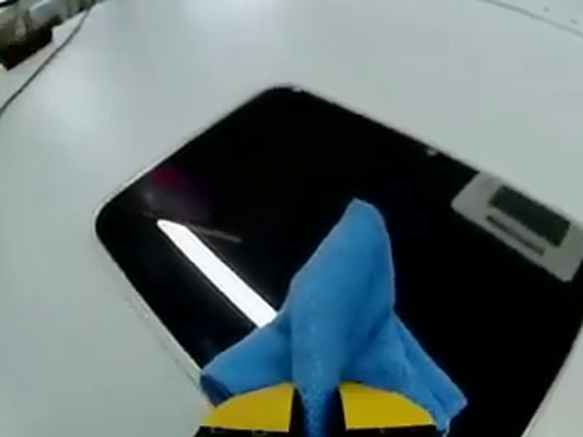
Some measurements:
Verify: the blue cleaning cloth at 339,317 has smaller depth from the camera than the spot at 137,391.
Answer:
yes
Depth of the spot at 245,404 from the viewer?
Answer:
9 centimeters
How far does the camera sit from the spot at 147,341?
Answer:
16 centimeters
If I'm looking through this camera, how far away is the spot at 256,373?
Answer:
12 centimeters
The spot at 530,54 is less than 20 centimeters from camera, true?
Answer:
no
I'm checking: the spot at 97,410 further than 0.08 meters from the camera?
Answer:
yes
